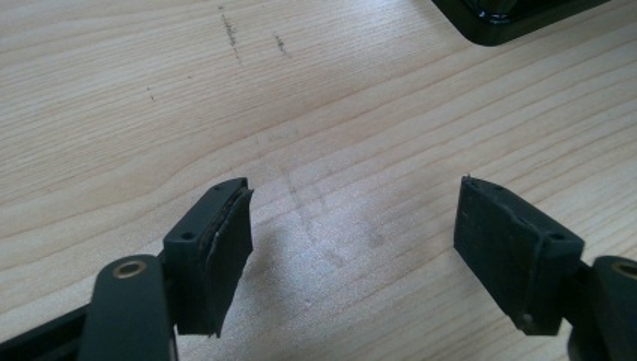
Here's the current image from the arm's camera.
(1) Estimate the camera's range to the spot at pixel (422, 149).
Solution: About 13.1 cm
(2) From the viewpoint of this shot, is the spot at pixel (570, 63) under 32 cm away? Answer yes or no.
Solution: Yes
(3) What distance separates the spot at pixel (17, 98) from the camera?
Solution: About 14.7 cm
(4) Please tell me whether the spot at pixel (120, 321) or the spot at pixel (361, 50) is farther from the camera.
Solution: The spot at pixel (361, 50)
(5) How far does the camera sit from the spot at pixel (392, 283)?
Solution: About 11.1 cm
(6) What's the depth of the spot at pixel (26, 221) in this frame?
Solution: About 12.4 cm
